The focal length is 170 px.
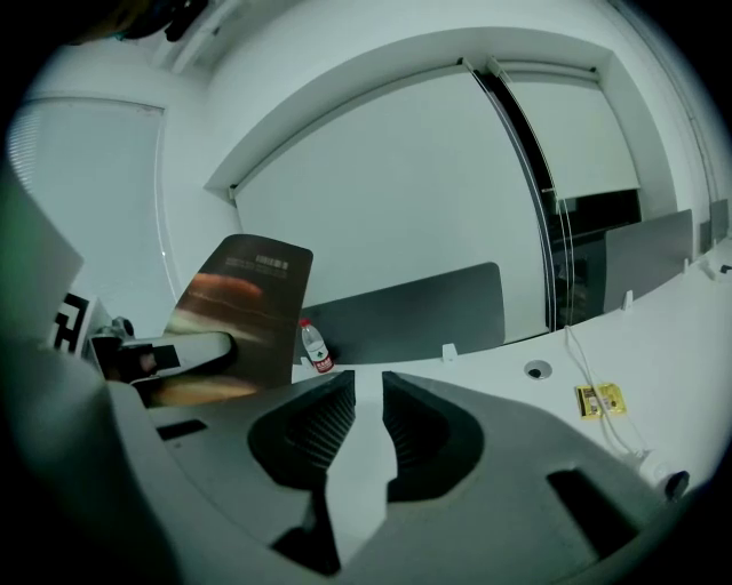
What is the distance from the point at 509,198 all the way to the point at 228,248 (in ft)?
2.368

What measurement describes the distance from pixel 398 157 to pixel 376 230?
27.1 centimetres

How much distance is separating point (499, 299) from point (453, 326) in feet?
0.435

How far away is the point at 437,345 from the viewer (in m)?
0.452

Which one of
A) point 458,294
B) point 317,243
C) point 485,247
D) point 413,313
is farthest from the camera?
point 317,243

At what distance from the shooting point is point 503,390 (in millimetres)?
282

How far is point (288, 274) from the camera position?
186 mm

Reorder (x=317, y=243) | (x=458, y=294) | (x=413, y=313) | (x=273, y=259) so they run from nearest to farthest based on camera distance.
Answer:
(x=273, y=259) → (x=458, y=294) → (x=413, y=313) → (x=317, y=243)

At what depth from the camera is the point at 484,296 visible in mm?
369

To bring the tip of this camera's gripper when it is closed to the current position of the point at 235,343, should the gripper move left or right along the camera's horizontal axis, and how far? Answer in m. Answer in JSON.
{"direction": "left", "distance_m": 0.121}

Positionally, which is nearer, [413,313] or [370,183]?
[413,313]

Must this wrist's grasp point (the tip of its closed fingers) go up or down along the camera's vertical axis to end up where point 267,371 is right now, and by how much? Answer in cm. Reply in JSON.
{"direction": "down", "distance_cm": 2.8}

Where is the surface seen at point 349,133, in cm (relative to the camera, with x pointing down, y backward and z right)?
(-58.8, -52.3, -7.0)

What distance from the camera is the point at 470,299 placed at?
382mm

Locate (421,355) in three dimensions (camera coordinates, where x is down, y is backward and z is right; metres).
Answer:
(0.207, -0.481, 0.161)

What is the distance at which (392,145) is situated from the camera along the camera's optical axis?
0.496 meters

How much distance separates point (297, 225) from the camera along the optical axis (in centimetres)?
69.5

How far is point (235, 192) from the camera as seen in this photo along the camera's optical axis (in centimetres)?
77.4

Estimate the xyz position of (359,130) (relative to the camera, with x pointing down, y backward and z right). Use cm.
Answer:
(-58.5, -51.0, -3.0)

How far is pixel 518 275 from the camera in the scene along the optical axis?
0.479 m

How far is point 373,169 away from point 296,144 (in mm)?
397

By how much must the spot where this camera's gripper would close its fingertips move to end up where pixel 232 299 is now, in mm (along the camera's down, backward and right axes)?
(-39, -47, -135)

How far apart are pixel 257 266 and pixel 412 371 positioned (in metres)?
0.467

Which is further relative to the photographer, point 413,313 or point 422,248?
point 422,248

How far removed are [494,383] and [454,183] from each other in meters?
0.583

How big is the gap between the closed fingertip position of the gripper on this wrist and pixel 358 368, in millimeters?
508

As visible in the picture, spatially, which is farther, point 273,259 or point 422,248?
point 422,248
